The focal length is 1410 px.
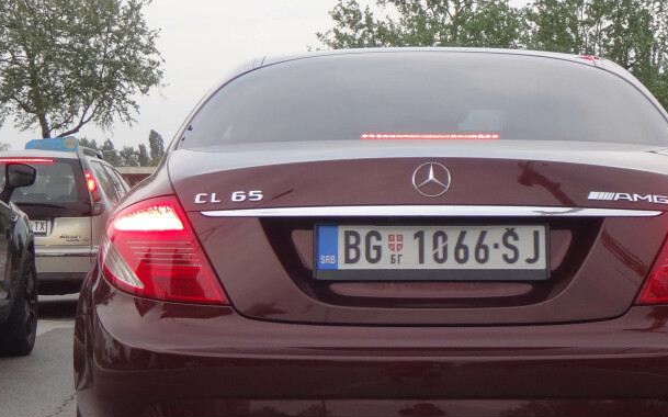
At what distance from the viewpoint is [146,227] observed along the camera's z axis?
359 centimetres

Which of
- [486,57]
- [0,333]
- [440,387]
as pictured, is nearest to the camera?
[440,387]

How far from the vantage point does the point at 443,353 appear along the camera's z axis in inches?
129

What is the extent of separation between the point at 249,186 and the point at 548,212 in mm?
745

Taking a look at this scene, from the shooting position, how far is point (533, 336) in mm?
3301

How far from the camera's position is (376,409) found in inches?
130

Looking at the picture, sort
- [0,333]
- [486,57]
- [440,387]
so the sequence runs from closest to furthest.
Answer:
[440,387], [486,57], [0,333]

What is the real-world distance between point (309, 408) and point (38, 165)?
1095 centimetres

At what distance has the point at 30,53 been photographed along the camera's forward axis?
147 feet

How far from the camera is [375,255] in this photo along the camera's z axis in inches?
134

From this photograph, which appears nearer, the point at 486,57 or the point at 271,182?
the point at 271,182

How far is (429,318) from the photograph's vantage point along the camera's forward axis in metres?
3.34

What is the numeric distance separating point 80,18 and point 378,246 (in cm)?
4246

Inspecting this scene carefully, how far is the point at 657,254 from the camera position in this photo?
3386 mm

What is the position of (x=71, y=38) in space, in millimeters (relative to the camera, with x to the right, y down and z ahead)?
(-8247, -5348, 45048)

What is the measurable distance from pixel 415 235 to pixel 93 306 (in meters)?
0.90

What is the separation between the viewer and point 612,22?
63969 mm

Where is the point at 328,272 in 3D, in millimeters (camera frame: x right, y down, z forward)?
(-13, 155, 3403)

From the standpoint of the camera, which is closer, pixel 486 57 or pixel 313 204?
pixel 313 204

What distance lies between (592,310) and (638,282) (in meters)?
0.14

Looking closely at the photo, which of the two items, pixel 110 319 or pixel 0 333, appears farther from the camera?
pixel 0 333

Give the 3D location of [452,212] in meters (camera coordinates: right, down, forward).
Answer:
(0.29, 0.01, 3.38)

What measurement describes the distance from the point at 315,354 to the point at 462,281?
0.39 metres
